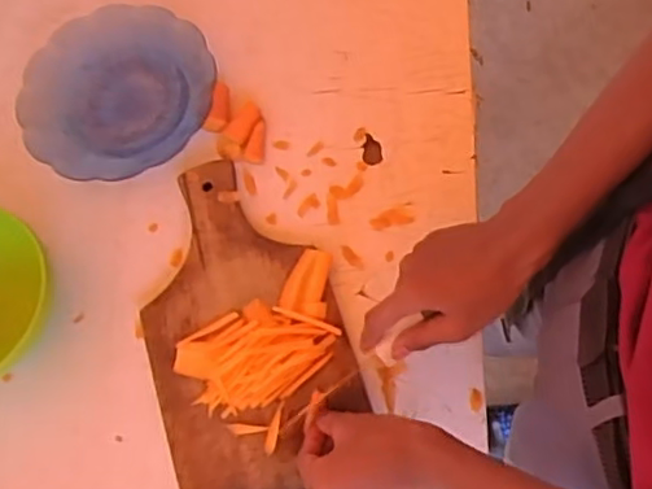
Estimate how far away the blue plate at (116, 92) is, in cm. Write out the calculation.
Edges: (17, 93), (213, 92)
Physical span ~ 19.0 cm
Span in the image = sqrt((213 - 17)**2 + (93 - 92)**2) = 196 px
Focal length ~ 730 px
Distance = focal length * physical span / span in the image = 730 * 19.0 / 196 = 70.8 cm
